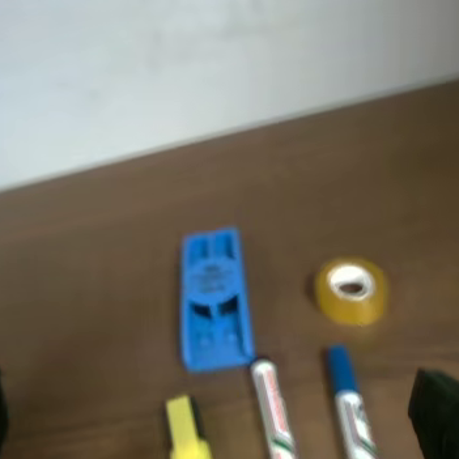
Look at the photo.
From the viewpoint of this photo, the blue case at (217, 334) is 33.9 cm away.
Using the gripper's own axes, the move from the fingertips to the blue marker at (360, 445) is 8.7 cm to the right, 14.5 cm down and 10.3 cm forward.
Measured left/right from the fingertips, the tape roll sits 11.4 cm to the right.
Centering the tool tip on the blue case at (217, 334) calls for a sideways translation of 0.3 cm to the right.
